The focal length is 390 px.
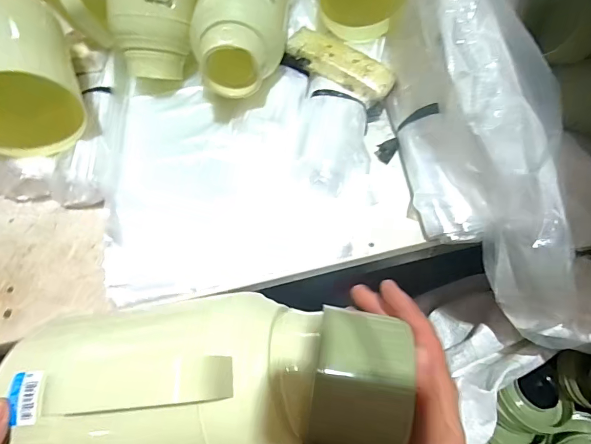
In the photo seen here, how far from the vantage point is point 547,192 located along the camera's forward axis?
1.459 feet

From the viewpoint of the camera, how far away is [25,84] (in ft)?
1.628

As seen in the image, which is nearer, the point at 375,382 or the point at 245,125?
the point at 375,382

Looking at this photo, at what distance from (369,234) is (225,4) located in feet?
1.148

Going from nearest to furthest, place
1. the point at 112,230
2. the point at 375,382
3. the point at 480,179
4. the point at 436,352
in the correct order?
1. the point at 375,382
2. the point at 436,352
3. the point at 480,179
4. the point at 112,230

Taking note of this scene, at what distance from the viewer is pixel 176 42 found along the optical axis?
23.72 inches

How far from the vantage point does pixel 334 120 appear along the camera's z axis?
21.02 inches

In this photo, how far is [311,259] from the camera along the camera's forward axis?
0.498 m

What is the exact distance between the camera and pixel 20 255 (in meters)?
0.527

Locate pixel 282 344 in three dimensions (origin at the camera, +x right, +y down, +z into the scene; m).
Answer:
(-0.009, 0.080, 0.260)

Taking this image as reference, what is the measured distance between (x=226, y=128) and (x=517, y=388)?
2.220ft

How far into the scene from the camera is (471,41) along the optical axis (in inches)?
17.03

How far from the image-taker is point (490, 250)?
519 millimetres

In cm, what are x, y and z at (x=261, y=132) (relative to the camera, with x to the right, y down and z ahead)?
(-4.6, -12.3, 54.3)

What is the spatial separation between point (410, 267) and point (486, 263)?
0.345 meters

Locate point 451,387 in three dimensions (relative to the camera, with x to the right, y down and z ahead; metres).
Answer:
(0.110, 0.117, 0.279)

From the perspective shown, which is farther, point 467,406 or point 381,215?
point 467,406

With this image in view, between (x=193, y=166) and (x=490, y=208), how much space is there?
38.9cm

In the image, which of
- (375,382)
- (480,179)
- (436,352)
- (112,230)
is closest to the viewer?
(375,382)

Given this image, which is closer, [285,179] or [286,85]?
[285,179]

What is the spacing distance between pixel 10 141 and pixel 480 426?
0.798m

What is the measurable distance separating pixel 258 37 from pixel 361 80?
0.537 feet

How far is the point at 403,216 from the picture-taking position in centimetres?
53.8
